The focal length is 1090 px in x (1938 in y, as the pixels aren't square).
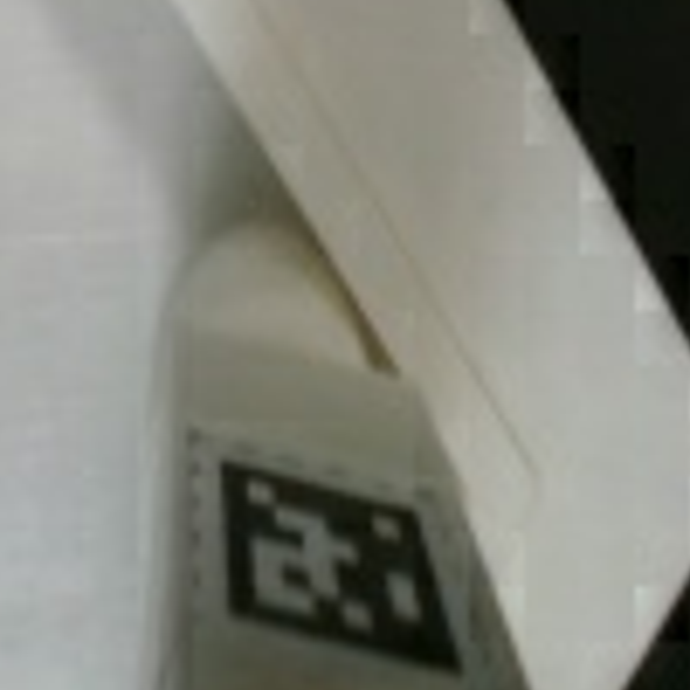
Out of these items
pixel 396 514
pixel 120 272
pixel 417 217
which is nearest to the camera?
pixel 396 514

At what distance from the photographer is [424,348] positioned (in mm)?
139

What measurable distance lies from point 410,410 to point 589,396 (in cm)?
2.8

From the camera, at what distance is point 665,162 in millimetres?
169

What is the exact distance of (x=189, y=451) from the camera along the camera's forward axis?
0.349 ft

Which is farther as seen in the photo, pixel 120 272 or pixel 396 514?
pixel 120 272

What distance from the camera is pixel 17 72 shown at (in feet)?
0.503

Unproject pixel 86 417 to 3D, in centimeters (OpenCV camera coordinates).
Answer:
(-3.9, 0.6, 16.1)

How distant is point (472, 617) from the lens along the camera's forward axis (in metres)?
0.098

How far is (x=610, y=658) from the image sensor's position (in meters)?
0.149

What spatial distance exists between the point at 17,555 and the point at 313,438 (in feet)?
0.220

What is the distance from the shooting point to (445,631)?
95mm

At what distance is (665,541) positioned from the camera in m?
0.148

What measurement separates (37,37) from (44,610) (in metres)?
0.049

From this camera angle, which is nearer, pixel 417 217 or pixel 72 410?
pixel 417 217

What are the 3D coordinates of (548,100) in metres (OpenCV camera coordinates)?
(0.025, -0.017, 0.137)

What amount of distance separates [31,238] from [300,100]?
4.7 cm

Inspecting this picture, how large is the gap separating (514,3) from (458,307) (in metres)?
0.036

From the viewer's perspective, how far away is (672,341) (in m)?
0.144

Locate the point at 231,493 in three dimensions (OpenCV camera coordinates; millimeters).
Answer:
(-11, 8, 103)

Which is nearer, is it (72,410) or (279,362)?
(279,362)

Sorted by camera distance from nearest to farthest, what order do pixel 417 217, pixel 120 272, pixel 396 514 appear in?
pixel 396 514, pixel 417 217, pixel 120 272
